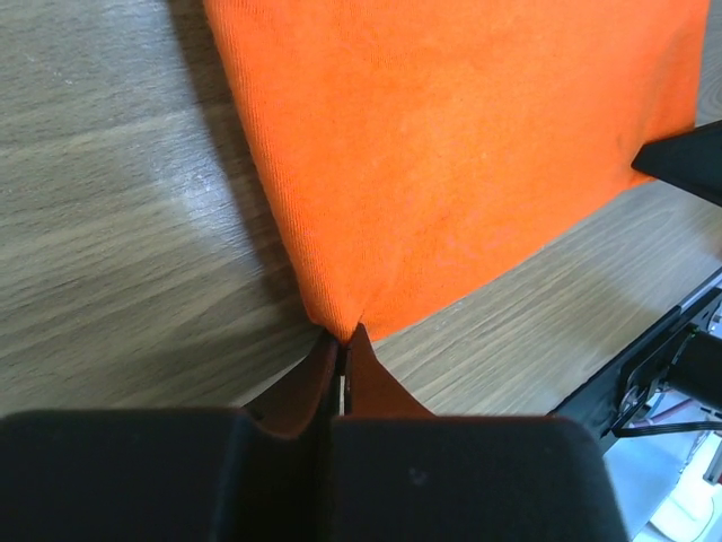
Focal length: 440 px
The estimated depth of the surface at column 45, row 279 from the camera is 9.6 cm.
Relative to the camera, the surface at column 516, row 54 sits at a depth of 14.7 cm.
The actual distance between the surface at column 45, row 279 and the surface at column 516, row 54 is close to 15.1 cm.
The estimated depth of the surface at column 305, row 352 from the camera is 15.0 cm.
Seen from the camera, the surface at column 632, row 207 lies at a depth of 26.5 cm.
